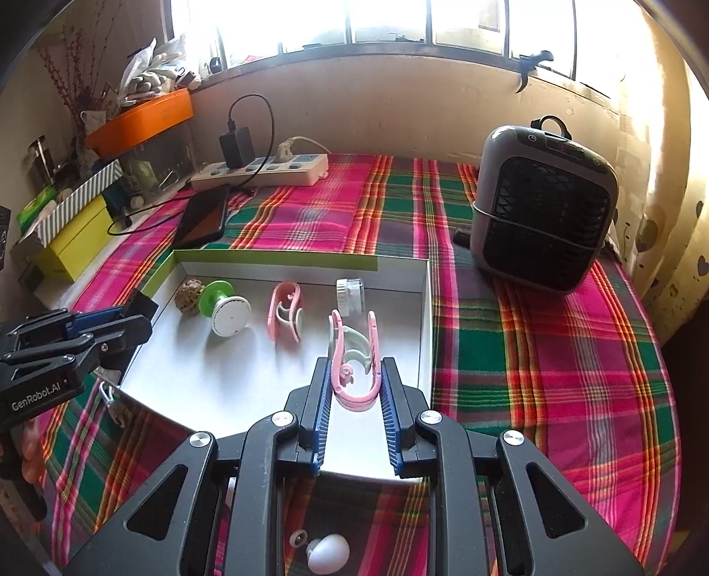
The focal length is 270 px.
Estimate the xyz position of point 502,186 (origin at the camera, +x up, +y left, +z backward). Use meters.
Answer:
(0.079, -0.107, -0.162)

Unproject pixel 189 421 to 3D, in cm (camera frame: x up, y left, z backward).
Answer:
(-8.6, 11.2, -15.0)

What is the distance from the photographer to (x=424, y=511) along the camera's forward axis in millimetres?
111

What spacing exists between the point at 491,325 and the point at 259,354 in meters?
0.176

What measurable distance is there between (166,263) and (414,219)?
0.267 metres

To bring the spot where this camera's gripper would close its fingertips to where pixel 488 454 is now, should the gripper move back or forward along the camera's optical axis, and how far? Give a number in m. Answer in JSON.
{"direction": "back", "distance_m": 0.067}

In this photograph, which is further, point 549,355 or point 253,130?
point 253,130

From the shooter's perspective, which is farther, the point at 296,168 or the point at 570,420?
the point at 296,168

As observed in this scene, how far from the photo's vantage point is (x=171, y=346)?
0.192 meters

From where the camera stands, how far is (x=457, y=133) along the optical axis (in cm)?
40.0

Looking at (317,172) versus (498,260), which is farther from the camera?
(317,172)

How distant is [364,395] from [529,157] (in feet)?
0.589

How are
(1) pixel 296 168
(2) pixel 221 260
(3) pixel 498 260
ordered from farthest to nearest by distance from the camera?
(1) pixel 296 168 > (2) pixel 221 260 > (3) pixel 498 260

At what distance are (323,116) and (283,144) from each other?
0.127m

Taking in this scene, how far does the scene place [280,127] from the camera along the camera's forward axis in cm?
46.4

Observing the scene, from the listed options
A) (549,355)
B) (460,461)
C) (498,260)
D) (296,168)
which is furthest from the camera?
(296,168)

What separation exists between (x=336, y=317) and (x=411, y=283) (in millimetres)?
96

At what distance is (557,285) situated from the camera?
182mm

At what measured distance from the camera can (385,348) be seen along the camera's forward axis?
183mm

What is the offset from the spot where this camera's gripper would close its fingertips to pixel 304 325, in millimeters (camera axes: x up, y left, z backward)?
(15, 37, -71)

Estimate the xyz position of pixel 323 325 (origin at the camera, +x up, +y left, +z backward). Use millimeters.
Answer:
(-21, 22, -199)

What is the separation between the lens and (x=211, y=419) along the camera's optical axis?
152 millimetres

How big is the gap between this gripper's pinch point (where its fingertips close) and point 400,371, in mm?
51

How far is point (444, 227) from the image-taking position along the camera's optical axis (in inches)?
11.05

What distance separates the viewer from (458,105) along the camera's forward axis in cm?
36.2

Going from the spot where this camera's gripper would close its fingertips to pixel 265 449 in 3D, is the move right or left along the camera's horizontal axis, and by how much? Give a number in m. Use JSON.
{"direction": "left", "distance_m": 0.025}

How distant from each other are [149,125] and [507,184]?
57.7 centimetres
